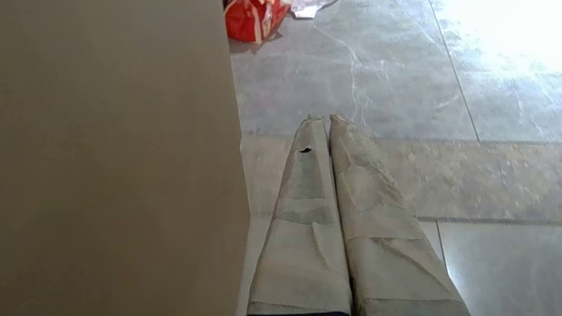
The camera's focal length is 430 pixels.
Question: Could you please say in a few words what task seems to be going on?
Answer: Possibly moving past or opening a door

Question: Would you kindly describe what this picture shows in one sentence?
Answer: Two long, wrinkled beige covered fingers point forward over grey tiles with pale veins, with a plain brown panel on the left and a shiny red item near the top.

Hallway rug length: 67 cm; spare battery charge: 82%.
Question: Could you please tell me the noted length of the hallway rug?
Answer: The hallway rug's noted length is 67 cm.

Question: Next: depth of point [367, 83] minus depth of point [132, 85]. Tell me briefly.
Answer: Around 91.1 centimetres, I think.

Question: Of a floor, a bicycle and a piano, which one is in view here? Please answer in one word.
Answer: Floor

